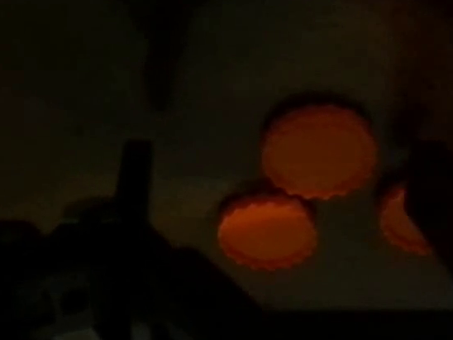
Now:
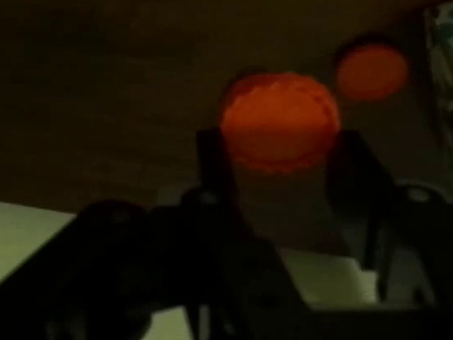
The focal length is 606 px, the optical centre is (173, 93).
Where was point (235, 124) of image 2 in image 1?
moved
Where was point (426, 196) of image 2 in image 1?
on the gripper
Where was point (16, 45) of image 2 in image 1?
out of view
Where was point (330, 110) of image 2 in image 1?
moved
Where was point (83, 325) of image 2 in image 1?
on the gripper
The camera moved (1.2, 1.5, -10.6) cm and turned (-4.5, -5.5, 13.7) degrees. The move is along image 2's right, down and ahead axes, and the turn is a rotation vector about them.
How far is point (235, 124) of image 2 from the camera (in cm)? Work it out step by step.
Same point in image 1: it moved, so can't triangulate
Depth by eye ≈ 16.2 cm
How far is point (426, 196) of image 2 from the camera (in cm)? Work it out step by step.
Same point in image 1: it moves with the camera, so can't triangulate
Depth by eye ≈ 12.7 cm
